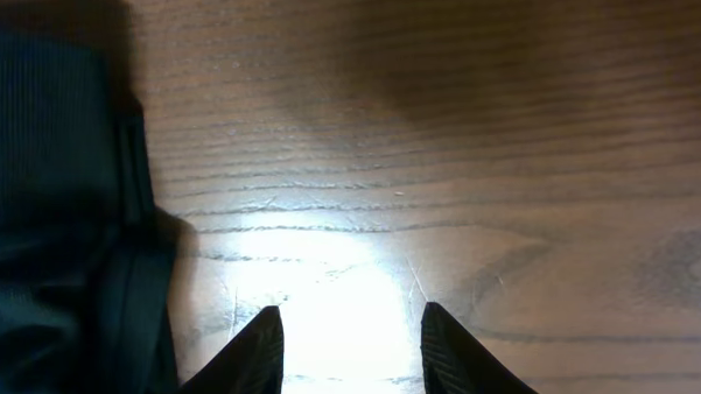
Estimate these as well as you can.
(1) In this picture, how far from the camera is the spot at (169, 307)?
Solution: 174 millimetres
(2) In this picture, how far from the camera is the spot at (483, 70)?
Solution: 144 millimetres
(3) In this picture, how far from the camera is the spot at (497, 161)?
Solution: 154 millimetres
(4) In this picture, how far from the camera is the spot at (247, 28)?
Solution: 141 millimetres
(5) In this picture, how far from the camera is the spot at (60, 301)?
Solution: 159 millimetres
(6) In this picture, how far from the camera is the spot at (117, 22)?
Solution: 142 millimetres
